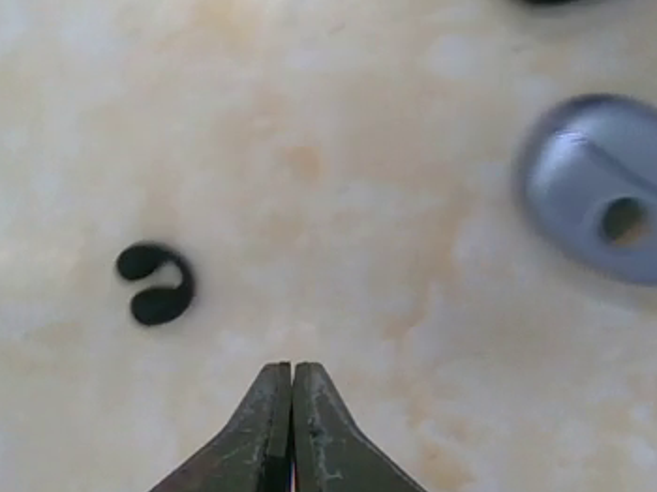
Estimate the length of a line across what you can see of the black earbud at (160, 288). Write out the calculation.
Actual size ≈ 2.6 cm
Edge pixels: (145, 242), (171, 321)
Apparent size = sqrt((171 - 145)^2 + (321 - 242)^2) = 83 px
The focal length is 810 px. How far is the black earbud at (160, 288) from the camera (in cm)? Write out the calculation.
Distance from the camera = focal length * actual size / apparent size = 810 * 2.6 / 83 = 25.4 cm
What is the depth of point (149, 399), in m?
0.272
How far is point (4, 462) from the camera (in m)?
0.281
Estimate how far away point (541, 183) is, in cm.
22.4
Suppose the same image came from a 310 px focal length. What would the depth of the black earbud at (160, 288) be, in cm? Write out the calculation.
Distance from the camera = focal length * actual size / apparent size = 310 * 2.6 / 83 = 9.7 cm
